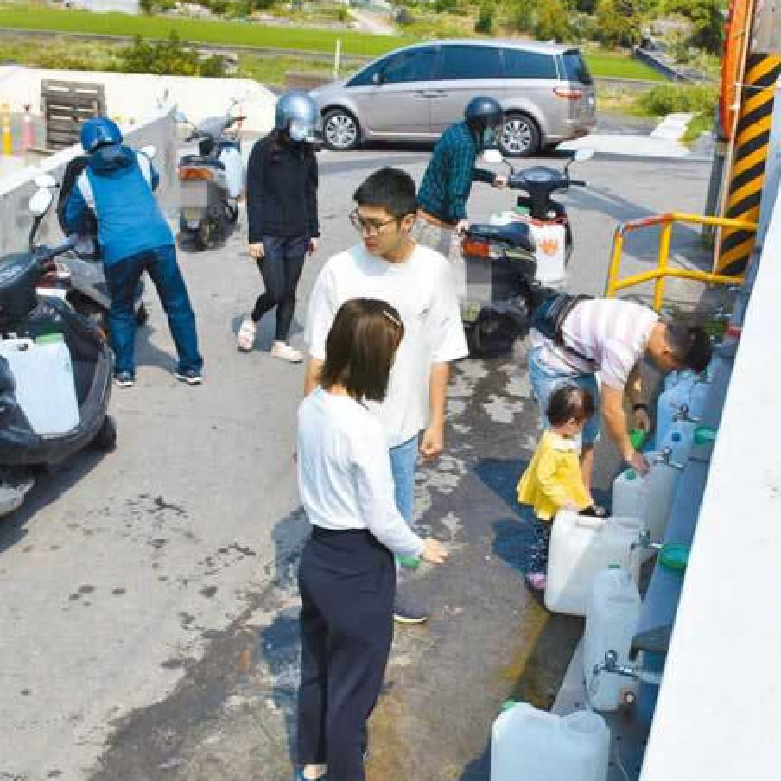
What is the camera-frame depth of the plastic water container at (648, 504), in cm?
489.5
